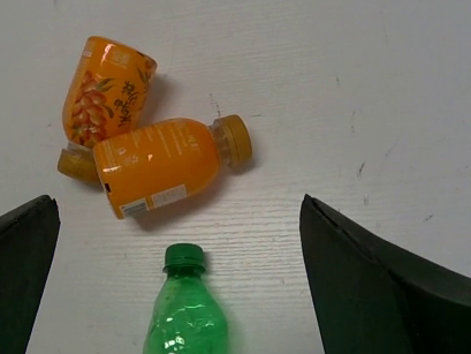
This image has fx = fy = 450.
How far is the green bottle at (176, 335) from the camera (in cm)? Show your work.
Actual span: about 5.8 cm
Edge pixels: (146, 335), (228, 335)
Apparent span = 228 - 146 = 82 px
Depth = focal length * actual span / apparent span = 450 * 5.8 / 82 = 31.8 cm
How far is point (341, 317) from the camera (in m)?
0.11
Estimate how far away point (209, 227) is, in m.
0.37
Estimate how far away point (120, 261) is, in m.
0.38
